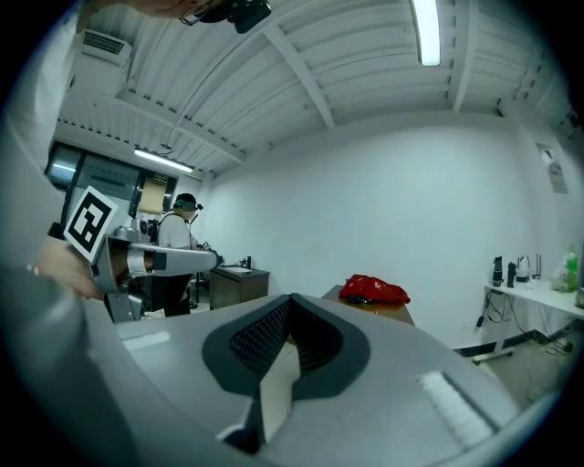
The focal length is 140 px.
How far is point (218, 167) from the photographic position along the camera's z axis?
285.6 cm

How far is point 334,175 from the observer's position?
1.447 meters

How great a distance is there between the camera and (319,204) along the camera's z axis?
4.912ft

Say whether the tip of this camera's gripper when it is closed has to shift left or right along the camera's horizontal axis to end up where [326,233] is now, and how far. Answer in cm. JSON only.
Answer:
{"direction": "right", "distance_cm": 35.5}

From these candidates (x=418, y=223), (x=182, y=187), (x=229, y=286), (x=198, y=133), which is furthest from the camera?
(x=182, y=187)

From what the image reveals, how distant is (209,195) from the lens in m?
3.038

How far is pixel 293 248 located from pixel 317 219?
0.435 metres

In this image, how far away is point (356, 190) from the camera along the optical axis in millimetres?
1303

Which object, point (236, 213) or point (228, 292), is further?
point (236, 213)

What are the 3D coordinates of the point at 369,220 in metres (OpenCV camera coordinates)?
(0.721, -0.095, 1.207)

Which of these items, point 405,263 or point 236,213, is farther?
point 236,213

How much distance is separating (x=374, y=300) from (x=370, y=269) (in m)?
0.402

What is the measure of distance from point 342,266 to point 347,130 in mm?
1613

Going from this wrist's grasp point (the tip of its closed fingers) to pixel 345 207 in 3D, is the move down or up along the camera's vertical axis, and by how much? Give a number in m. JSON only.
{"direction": "up", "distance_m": 0.286}

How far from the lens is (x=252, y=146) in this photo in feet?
7.277

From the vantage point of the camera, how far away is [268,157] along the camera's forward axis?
81.87 inches

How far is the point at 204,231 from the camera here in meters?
2.883

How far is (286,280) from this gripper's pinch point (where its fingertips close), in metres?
1.571

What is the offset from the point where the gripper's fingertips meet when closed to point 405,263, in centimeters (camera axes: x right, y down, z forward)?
(98.3, 23.2, 87.7)

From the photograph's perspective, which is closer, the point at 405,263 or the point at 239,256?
the point at 405,263

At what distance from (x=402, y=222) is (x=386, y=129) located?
42.32 inches

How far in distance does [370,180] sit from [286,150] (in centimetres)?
130.7

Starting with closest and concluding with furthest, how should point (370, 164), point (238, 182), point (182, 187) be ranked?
point (370, 164), point (238, 182), point (182, 187)

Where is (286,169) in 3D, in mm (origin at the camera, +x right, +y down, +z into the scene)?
(-83, -852, 1823)

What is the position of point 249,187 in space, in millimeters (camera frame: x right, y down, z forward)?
(-726, -720, 2197)

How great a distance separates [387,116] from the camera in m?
1.175

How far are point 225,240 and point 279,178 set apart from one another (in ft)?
4.774
